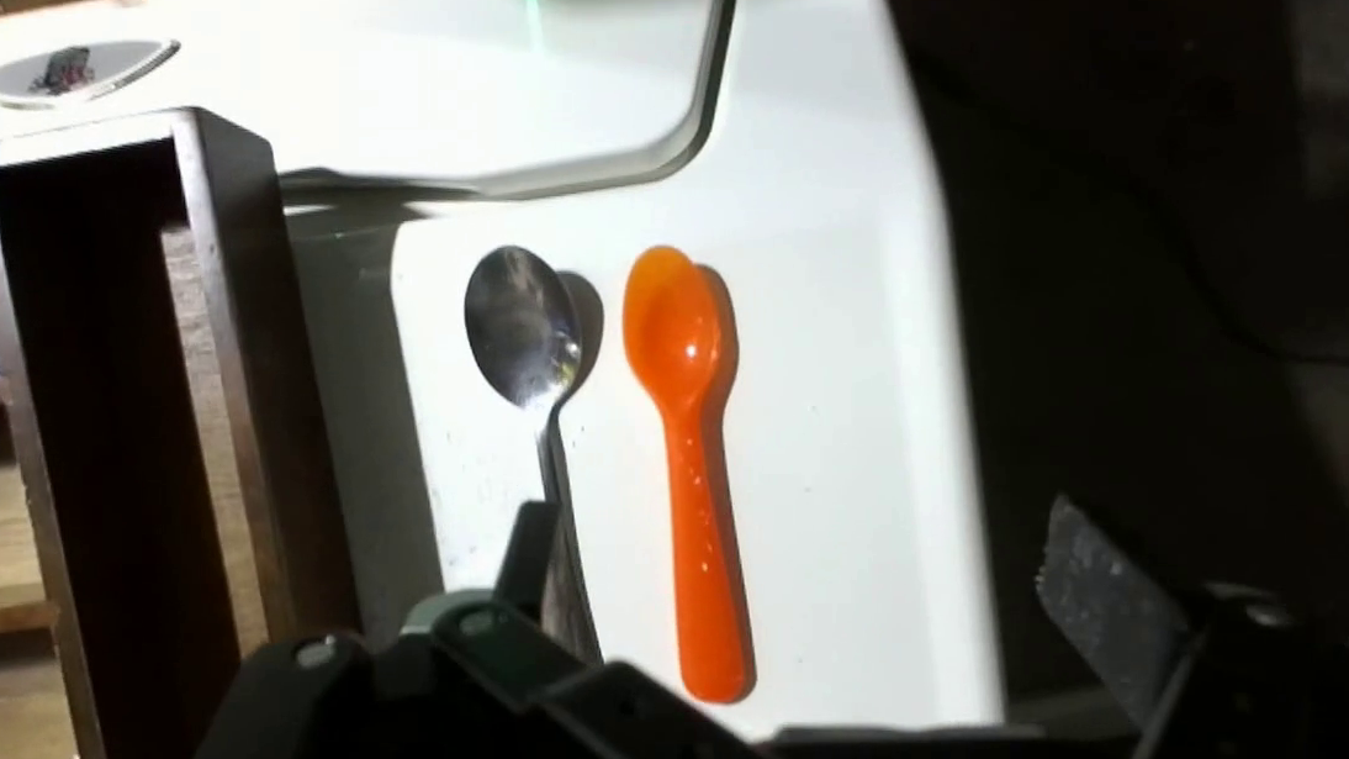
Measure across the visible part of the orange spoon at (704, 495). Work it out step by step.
Physical size ~ 16.1 cm
Edge pixels: (661, 246), (739, 698)
Apparent size = sqrt((739 - 661)**2 + (698 - 246)**2) = 459 px
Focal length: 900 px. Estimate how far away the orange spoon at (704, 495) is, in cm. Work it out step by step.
Distance from the camera = focal length * physical size / apparent size = 900 * 16.1 / 459 = 31.6 cm
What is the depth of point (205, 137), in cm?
27.3
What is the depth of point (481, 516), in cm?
32.8
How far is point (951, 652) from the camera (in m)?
0.32
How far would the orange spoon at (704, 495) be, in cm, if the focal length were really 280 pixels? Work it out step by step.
Distance from the camera = focal length * physical size / apparent size = 280 * 16.1 / 459 = 9.8 cm
